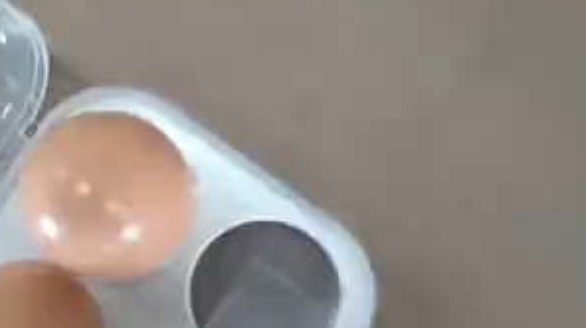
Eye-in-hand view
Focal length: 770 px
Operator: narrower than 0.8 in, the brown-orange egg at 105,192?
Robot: nope
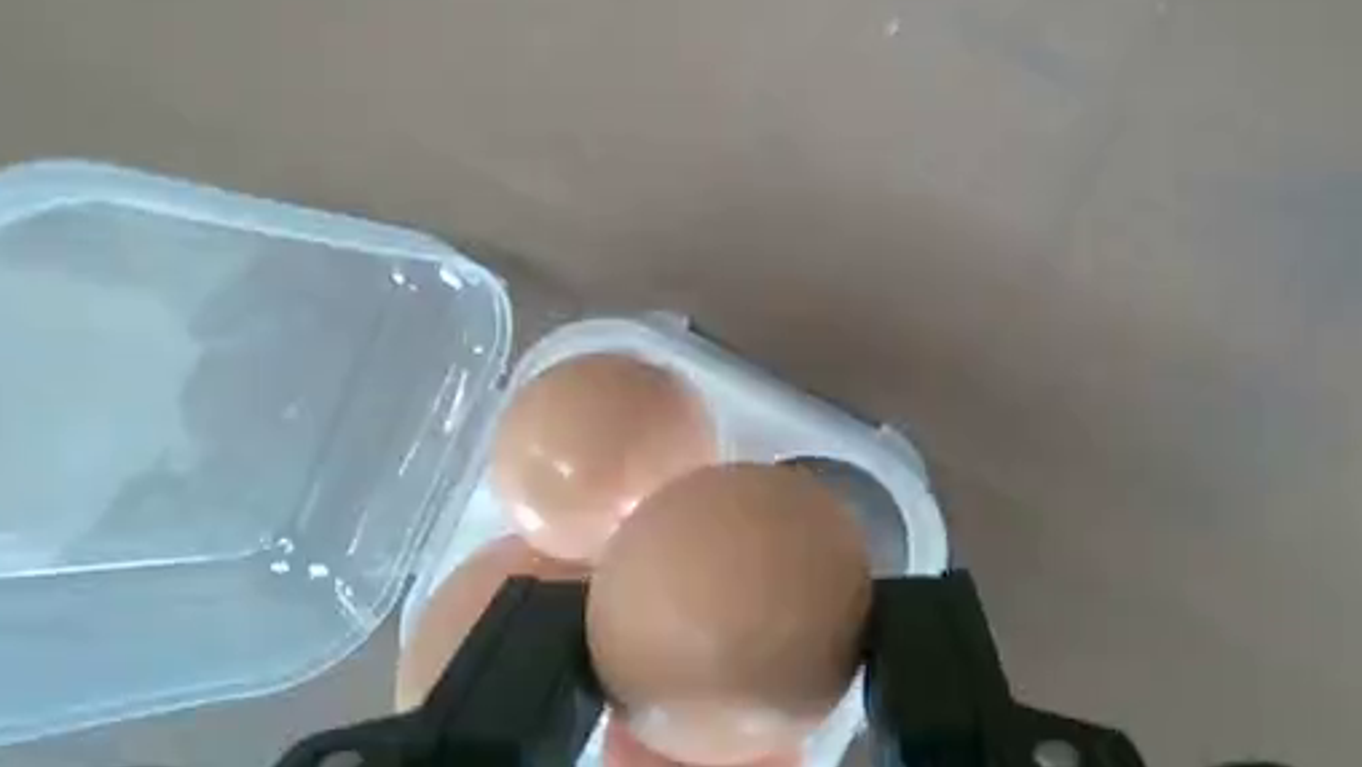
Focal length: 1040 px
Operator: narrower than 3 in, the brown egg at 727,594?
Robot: yep
